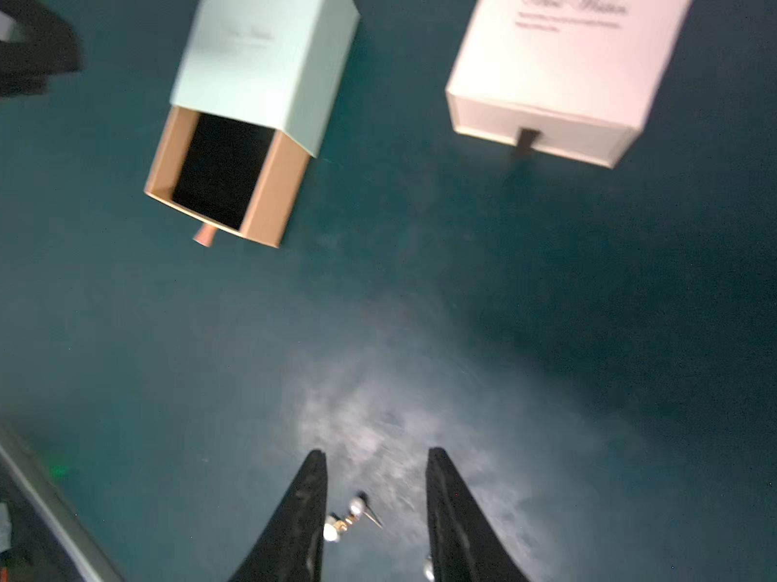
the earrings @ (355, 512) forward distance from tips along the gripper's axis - 52 mm.
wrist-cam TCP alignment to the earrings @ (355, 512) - 9 mm left; 104 mm down.
